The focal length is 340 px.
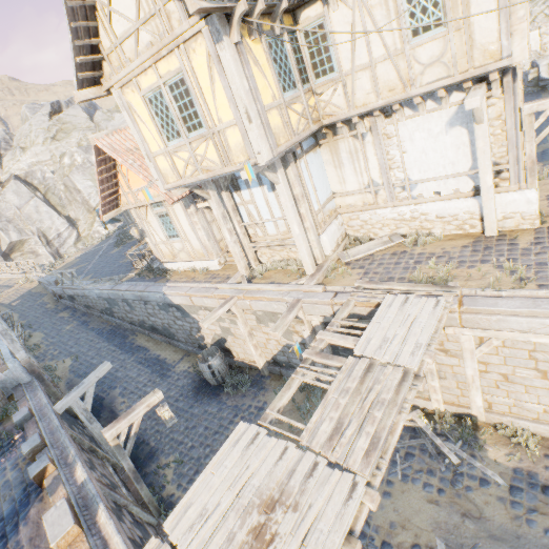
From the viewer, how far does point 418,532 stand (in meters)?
7.21

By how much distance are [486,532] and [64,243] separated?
4571cm

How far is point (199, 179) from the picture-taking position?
8.83 m

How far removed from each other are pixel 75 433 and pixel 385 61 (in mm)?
12923

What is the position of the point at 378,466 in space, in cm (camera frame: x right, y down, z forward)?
(146, 273, 506)

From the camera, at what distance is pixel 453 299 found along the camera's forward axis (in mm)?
7514

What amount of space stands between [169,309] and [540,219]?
1251 centimetres

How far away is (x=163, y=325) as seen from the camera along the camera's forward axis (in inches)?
595

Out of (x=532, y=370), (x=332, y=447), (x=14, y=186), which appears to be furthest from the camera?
(x=14, y=186)

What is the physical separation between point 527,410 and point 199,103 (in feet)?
33.0

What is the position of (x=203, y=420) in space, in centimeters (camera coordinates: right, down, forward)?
(-246, 495, 1154)

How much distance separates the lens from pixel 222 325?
41.0ft

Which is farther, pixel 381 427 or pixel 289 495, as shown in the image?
pixel 381 427

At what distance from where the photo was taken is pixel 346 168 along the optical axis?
10660 mm

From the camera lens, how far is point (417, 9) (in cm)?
726

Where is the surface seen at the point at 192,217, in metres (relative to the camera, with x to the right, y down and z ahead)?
(-3.23, -2.26, 12.91)

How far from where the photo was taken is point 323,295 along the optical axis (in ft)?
30.5

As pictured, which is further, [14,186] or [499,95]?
[14,186]

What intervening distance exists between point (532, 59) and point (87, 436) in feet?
98.1

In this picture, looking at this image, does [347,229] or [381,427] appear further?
[347,229]

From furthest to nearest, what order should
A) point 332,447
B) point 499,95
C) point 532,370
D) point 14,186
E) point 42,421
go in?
point 14,186, point 42,421, point 499,95, point 532,370, point 332,447

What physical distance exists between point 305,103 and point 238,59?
2565 millimetres

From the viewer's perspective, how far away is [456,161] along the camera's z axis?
29.9ft
